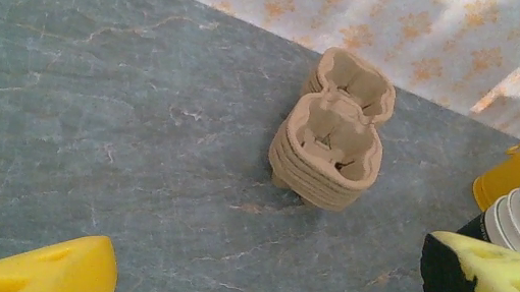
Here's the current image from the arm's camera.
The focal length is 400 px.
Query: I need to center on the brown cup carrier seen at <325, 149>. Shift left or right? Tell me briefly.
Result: Going by the photo, right.
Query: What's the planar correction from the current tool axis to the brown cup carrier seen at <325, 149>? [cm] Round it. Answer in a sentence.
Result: Shift 7 centimetres to the right and 17 centimetres down.
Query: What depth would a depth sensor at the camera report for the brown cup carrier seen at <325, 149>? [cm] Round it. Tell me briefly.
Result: Depth: 46 centimetres.
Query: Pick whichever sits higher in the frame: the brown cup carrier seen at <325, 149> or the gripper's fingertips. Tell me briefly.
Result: In the frame, the brown cup carrier seen at <325, 149> appears higher than the gripper's fingertips.
